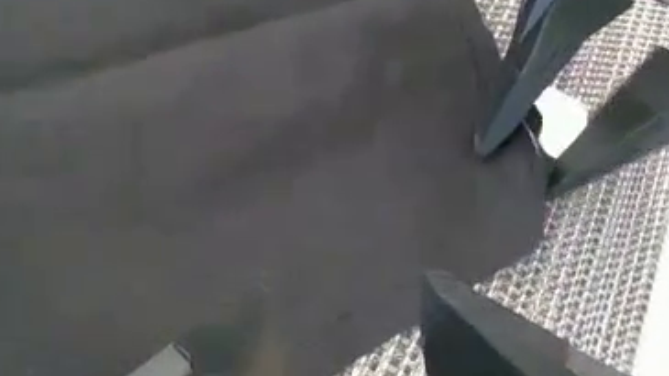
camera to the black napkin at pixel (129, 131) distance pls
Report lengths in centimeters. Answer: The depth is 17.7 cm.
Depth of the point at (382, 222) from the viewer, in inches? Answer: Around 8.3 in.
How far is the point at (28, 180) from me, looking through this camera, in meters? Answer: 0.161 m.
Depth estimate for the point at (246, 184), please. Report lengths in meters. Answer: I'd say 0.191 m.
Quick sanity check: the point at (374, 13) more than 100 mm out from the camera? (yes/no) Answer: Yes.
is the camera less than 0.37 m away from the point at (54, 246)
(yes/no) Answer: Yes.
